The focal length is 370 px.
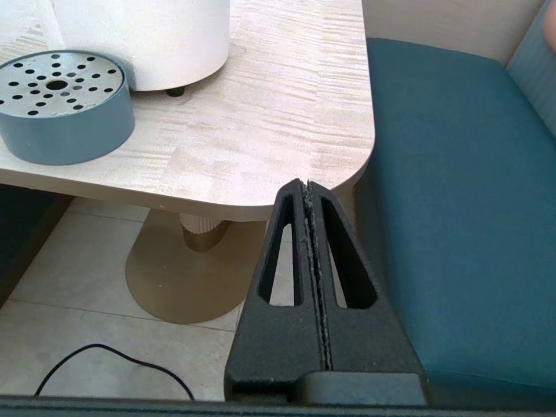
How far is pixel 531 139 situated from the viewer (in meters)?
0.992

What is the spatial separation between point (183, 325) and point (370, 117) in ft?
2.497

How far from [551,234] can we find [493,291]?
0.228 meters

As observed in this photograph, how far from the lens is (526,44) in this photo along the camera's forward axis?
124.9cm

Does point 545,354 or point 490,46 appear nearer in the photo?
point 545,354

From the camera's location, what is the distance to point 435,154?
2.978 feet

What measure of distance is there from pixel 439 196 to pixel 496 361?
1.149 ft

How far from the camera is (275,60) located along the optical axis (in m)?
0.510

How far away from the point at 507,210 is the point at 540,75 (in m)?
0.643

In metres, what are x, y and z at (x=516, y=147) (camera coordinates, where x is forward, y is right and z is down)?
(0.959, 0.604, -0.153)

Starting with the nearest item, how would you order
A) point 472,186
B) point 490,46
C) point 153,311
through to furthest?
1. point 472,186
2. point 153,311
3. point 490,46

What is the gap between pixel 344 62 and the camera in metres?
0.530

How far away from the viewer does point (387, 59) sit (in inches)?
48.20

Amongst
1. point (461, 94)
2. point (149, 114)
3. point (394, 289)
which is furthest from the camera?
point (461, 94)

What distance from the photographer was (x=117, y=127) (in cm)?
34.4

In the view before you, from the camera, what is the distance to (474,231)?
2.470 feet

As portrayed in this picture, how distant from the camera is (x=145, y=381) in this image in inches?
34.48

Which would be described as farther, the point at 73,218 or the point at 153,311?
the point at 73,218

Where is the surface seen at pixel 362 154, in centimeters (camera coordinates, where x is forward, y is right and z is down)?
(39.0, 8.7, -5.5)

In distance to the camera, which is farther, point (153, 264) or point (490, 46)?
point (490, 46)

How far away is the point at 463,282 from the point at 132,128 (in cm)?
59.4

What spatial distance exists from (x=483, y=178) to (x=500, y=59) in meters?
0.757

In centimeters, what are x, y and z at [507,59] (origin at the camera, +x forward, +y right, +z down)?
(135.6, 82.1, -53.2)
